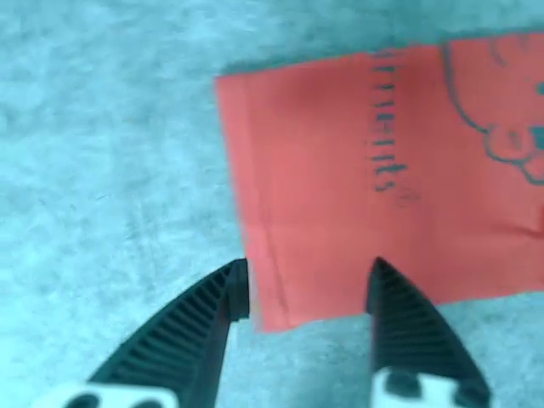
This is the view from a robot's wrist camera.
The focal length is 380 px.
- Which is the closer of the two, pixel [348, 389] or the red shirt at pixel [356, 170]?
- the red shirt at pixel [356, 170]
